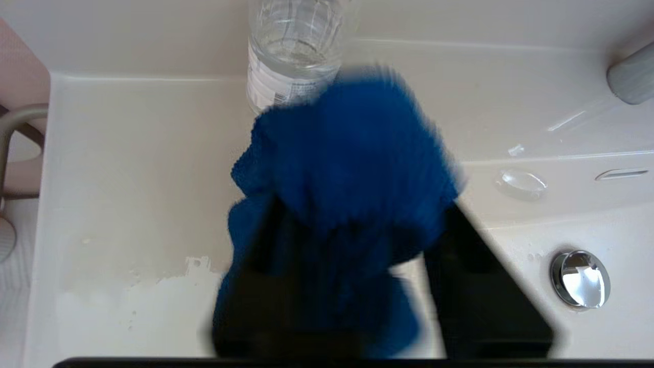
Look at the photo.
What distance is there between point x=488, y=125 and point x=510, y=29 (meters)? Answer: ~0.103 m
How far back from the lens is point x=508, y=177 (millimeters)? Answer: ~339 mm
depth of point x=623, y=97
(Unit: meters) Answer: ~0.341 m
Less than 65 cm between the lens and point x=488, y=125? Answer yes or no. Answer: Yes
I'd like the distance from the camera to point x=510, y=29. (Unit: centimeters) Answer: ~31.5 cm
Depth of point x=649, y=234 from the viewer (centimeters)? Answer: ~42.7 cm
